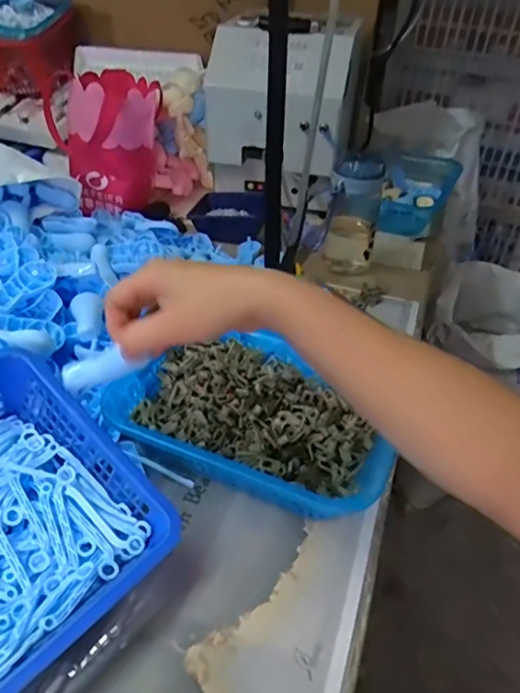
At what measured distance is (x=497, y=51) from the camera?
5.479ft

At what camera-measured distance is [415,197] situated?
1005 mm

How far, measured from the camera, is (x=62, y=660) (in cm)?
35.6

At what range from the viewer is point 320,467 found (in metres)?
0.465

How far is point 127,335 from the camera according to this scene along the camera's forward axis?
366 mm

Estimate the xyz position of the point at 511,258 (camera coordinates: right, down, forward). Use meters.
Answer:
(0.964, -0.337, 2.013)

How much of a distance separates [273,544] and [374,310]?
0.386 metres

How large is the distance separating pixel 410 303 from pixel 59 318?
45.3cm

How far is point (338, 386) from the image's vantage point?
13.96 inches

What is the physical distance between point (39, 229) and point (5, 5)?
63.6cm

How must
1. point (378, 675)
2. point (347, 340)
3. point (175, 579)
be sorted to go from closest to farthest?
point (347, 340), point (175, 579), point (378, 675)

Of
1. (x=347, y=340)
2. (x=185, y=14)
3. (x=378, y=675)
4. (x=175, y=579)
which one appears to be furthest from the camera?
(x=185, y=14)

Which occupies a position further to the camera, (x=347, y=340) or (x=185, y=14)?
(x=185, y=14)

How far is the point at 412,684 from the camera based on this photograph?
97.7 cm

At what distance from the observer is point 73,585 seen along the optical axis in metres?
0.367

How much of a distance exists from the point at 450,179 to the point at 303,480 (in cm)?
87.5

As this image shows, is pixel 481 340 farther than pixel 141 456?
Yes

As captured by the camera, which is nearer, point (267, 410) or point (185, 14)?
point (267, 410)

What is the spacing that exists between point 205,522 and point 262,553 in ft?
0.183

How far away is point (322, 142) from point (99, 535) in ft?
2.225

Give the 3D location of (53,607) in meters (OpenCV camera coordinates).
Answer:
(-0.139, 0.175, 0.353)

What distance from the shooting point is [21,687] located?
323 mm

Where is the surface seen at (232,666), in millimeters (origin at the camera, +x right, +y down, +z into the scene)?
(-18, 218, 357)
